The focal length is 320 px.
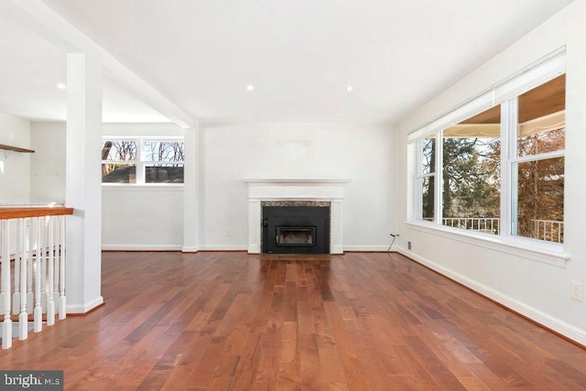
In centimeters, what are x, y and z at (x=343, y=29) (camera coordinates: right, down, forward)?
(41, -135, 264)

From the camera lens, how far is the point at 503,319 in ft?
8.93

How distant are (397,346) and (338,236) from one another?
3.68 meters

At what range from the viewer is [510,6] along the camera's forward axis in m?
2.35

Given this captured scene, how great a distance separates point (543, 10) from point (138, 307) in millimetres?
4092

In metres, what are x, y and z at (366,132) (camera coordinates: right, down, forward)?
(1.39, -1.19, 6.12)

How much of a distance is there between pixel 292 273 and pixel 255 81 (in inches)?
98.2

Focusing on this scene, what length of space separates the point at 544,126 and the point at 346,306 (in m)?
2.33

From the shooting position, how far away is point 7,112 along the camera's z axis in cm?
545

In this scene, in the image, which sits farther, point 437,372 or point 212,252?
point 212,252

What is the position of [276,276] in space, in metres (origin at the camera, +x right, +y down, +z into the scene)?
(-0.22, 1.04, 4.14)

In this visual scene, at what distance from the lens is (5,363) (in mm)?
1943

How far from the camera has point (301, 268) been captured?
15.4 ft

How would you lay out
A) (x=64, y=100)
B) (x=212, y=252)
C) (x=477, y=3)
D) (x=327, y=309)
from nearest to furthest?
(x=477, y=3), (x=327, y=309), (x=64, y=100), (x=212, y=252)

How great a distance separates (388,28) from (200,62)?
184cm

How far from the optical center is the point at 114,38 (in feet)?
9.30

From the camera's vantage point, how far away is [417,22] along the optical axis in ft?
8.32

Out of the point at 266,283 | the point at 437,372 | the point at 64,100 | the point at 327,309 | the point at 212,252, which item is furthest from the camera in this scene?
the point at 212,252

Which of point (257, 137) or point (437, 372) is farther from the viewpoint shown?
point (257, 137)

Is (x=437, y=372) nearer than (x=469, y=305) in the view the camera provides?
Yes

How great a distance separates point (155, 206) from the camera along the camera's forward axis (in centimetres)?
607

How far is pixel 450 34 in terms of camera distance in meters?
2.72

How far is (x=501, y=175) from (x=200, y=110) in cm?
417
